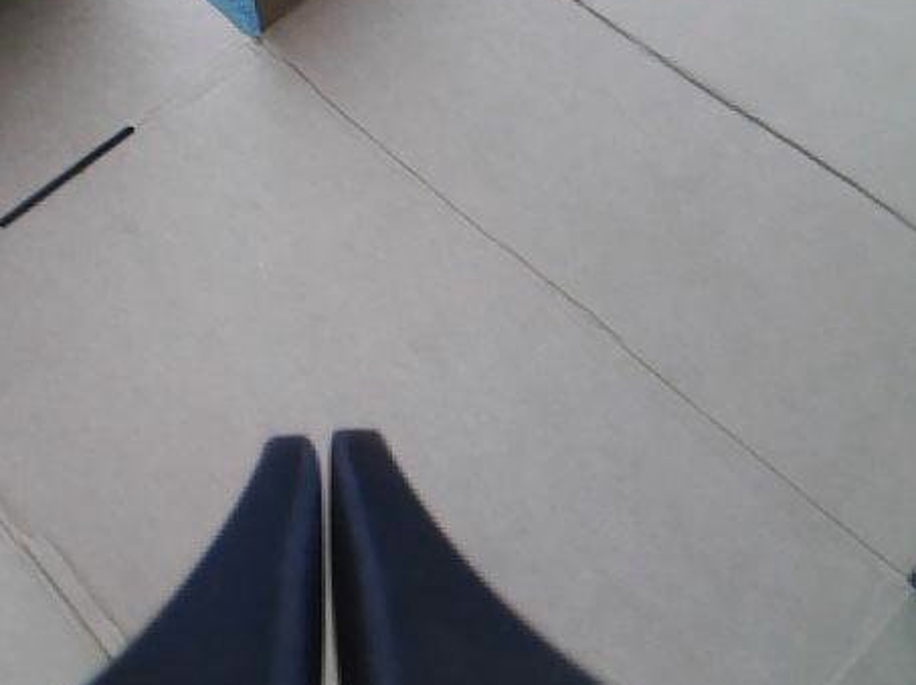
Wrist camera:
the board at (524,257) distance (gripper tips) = 23.5 centimeters.
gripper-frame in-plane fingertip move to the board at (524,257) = 7.3 centimeters to the right; 5.3 centimeters down.
